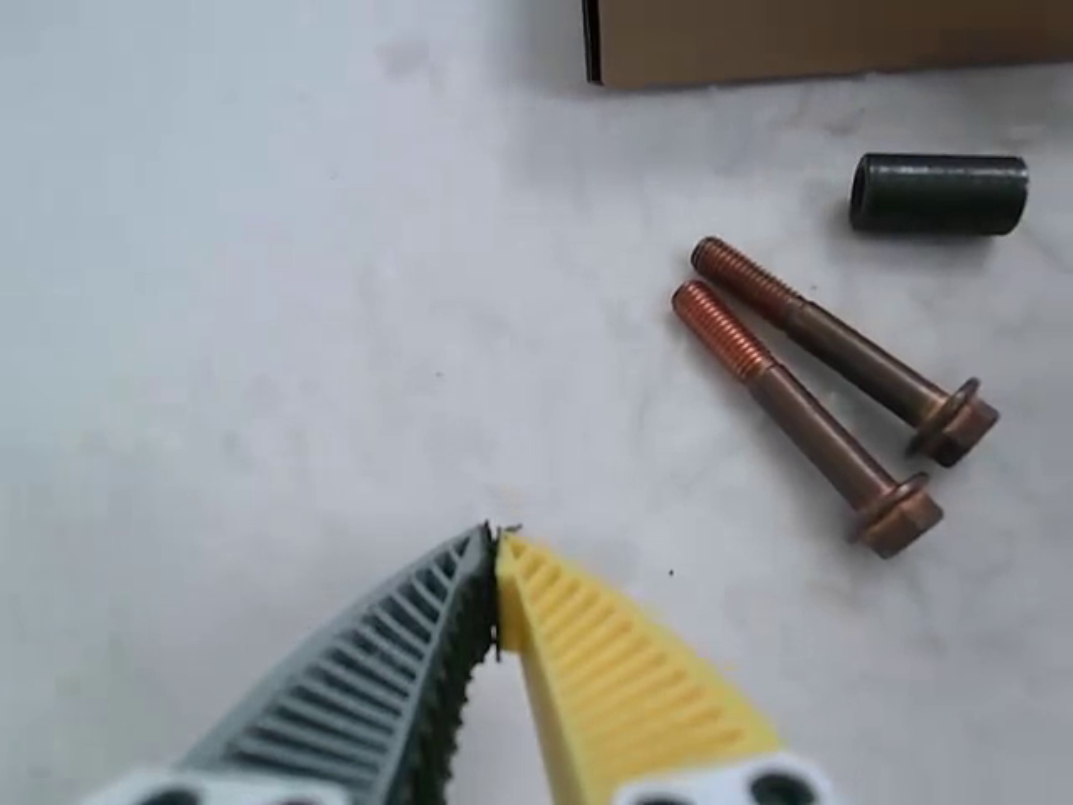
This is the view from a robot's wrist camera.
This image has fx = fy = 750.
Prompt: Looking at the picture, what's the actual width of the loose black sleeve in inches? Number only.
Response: 0.7

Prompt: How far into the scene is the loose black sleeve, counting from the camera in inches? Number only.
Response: 6.9

